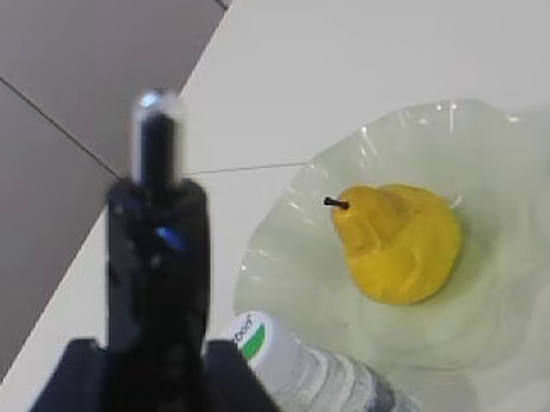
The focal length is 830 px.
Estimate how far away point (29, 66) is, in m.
1.397
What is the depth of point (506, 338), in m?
0.463
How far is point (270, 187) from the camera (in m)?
0.718
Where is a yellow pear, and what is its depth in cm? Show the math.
Location: (401, 238)
Endpoints: (383, 187), (422, 299)
Size in pixels = sqrt((422 - 383)^2 + (299 - 187)^2) = 119 px
Actual size ≈ 7.1 cm
Depth = focal length * actual size / size in pixels = 830 * 7.1 / 119 = 49.5 cm
